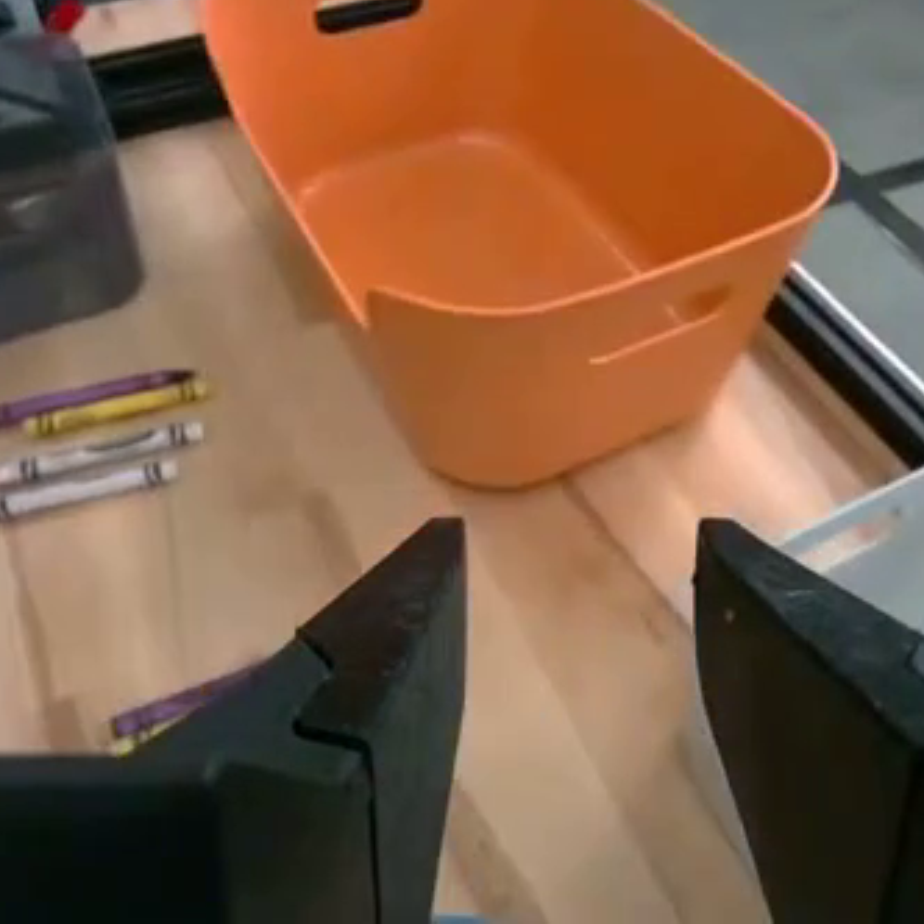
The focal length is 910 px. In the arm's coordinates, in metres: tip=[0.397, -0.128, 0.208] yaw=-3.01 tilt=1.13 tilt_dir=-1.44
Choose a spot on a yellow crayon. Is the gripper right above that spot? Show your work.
Yellow crayon: pixel (179, 393)
Where the gripper would land: below the picture
Gap right in the picture ≈ -0.160 m
Gap up in the picture ≈ 0.225 m
Picture right, in the arm's axes = (cos(yaw), sin(yaw)) = (cos(-3.01), sin(-3.01)) = (-0.991, -0.131)
Picture up, in the arm's axes = (-sin(yaw), cos(yaw)) = (0.131, -0.991)
Move = gap right × picture right + gap up × picture up = -0.160 × (-0.991, -0.131) + 0.225 × (0.131, -0.991) = (0.188, -0.202) m
New position = tip + move = (0.397, -0.128) + (0.188, -0.202) = (0.585, -0.330) m
Distance to move = √(0.188² + (-0.202)²) = 0.276 m
Lined up (within 0.02 m)? 0.276 ≥ 0.02, so no
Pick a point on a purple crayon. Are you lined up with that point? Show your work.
Purple crayon: pixel (6, 413)
Where the gripper would land: below the picture
Gap right in the picture ≈ -0.235 m
Gap up in the picture ≈ 0.215 m
Picture right, in the arm's axes = (cos(yaw), sin(yaw)) = (cos(-3.01), sin(-3.01)) = (-0.991, -0.131)
Picture up, in the arm's axes = (-sin(yaw), cos(yaw)) = (0.131, -0.991)
Move = gap right × picture right + gap up × picture up = -0.235 × (-0.991, -0.131) + 0.215 × (0.131, -0.991) = (0.261, -0.182) m
New position = tip + move = (0.397, -0.128) + (0.261, -0.182) = (0.658, -0.310) m
Distance to move = √(0.261² + (-0.182)²) = 0.318 m
Lined up (within 0.02 m)? 0.318 ≥ 0.02, so no
